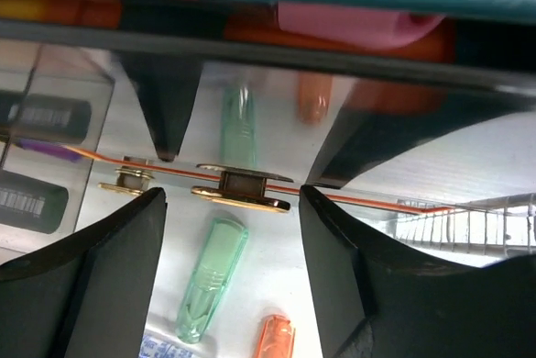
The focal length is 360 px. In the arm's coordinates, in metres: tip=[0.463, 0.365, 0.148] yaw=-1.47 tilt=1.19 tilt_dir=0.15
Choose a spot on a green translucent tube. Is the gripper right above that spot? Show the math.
Green translucent tube: at (227, 235)
Spot straight below the gripper: (232, 193)
Error right in the image ≈ -0.022 m
Error up in the image ≈ -0.009 m
Image right, in the arm's axes = (cos(yaw), sin(yaw)) = (cos(-1.47), sin(-1.47)) = (0.101, -0.995)
Image up, in the arm's axes = (-sin(yaw), cos(yaw)) = (0.995, 0.101)
Move = error right * image right + error up * image up = -0.022 * (0.101, -0.995) + (-0.009) * (0.995, 0.101) = (-0.011, 0.021) m
New position = tip + move = (0.463, 0.365) + (-0.011, 0.021) = (0.452, 0.386) m
Distance to move = sqrt((-0.011)^2 + 0.021^2) = 0.024 m
Lined up (within 0.02 m)? 0.024 >= 0.02, so no
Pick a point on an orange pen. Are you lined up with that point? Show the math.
Orange pen: at (274, 350)
Spot straight below the gripper: (232, 193)
Error right in the image ≈ 0.007 m
Error up in the image ≈ -0.080 m
Image right, in the arm's axes = (cos(yaw), sin(yaw)) = (cos(-1.47), sin(-1.47)) = (0.101, -0.995)
Image up, in the arm's axes = (-sin(yaw), cos(yaw)) = (0.995, 0.101)
Move = error right * image right + error up * image up = 0.007 * (0.101, -0.995) + (-0.080) * (0.995, 0.101) = (-0.079, -0.015) m
New position = tip + move = (0.463, 0.365) + (-0.079, -0.015) = (0.384, 0.350) m
Distance to move = sqrt((-0.079)^2 + (-0.015)^2) = 0.080 m
Lined up (within 0.02 m)? 0.080 >= 0.02, so no
